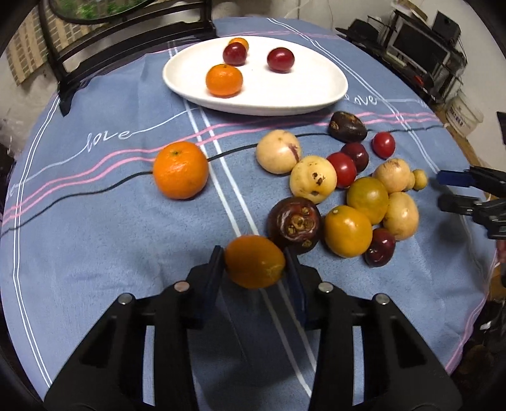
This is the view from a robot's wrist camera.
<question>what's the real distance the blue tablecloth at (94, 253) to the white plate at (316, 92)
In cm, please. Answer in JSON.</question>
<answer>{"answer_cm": 31.4}</answer>
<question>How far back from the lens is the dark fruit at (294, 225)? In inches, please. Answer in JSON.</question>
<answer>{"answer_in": 5.2}</answer>
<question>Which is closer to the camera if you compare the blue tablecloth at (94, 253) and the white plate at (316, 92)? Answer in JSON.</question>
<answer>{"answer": "blue tablecloth"}</answer>
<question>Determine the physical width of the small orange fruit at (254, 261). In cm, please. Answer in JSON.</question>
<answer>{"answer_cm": 3.5}</answer>
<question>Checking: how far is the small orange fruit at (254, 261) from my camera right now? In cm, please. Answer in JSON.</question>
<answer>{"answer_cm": 10.4}</answer>
